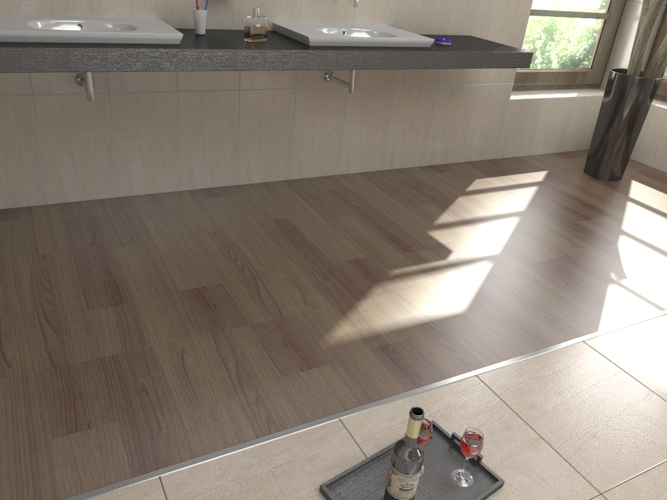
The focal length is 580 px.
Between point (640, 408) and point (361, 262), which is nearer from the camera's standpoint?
point (640, 408)

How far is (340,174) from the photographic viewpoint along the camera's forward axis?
334cm

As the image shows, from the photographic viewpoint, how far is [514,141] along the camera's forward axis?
3893 millimetres

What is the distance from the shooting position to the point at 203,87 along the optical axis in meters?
2.74

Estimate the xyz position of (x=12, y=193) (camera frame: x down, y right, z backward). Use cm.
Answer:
(-25, -142, -256)

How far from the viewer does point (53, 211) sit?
259 centimetres

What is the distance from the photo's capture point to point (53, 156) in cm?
257

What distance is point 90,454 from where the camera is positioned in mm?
1442

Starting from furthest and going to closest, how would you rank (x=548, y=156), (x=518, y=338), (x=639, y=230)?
1. (x=548, y=156)
2. (x=639, y=230)
3. (x=518, y=338)

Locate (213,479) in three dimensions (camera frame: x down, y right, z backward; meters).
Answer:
(0.56, -0.29, -1.41)

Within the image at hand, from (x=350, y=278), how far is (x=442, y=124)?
63.6 inches

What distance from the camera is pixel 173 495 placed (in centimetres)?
136

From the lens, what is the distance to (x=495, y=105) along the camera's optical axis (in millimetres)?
3660

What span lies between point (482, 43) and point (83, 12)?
194 centimetres

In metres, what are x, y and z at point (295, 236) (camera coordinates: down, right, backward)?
(-0.06, -0.17, -2.60)

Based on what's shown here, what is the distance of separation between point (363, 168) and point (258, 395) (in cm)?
198

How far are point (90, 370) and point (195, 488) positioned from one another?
1.81 feet

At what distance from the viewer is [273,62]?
2.33 m

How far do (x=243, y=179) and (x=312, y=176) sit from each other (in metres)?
0.41

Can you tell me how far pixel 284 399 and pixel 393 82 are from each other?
2.12 meters

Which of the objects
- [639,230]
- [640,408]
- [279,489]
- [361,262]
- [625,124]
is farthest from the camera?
[625,124]

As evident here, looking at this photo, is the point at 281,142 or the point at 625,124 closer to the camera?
the point at 281,142
